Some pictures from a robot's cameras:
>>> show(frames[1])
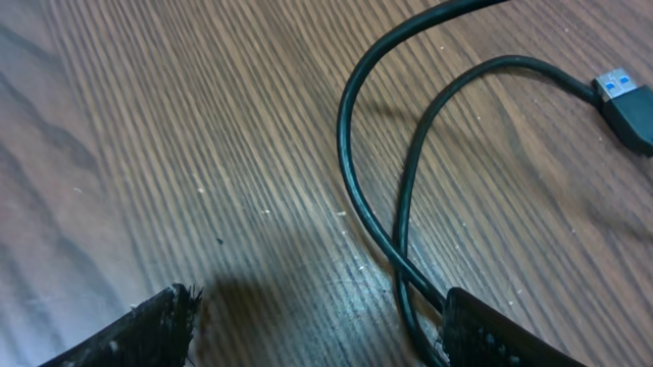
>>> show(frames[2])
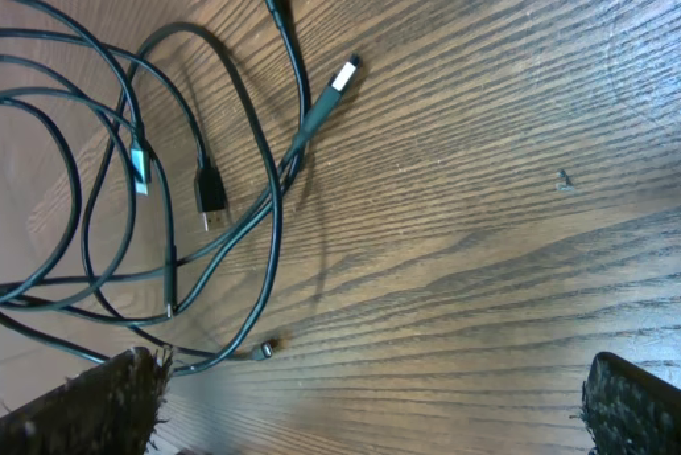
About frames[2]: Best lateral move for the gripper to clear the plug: right.
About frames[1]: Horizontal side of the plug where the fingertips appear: left
